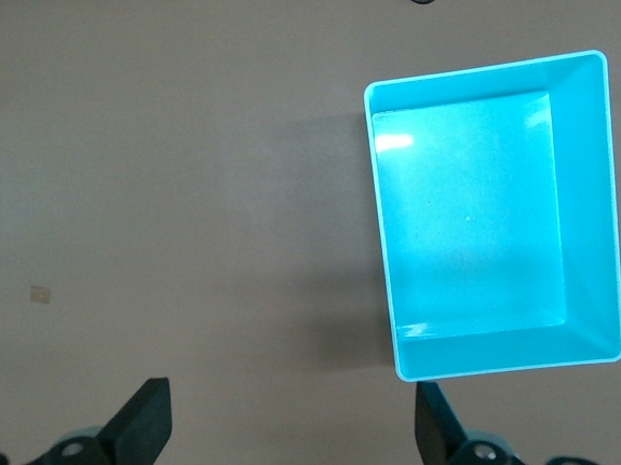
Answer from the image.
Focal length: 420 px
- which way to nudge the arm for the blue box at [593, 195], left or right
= right
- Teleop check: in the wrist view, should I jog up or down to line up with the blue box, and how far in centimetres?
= 7.4 up
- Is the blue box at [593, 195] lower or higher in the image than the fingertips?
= higher
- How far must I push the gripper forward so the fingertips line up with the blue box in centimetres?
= 28.8
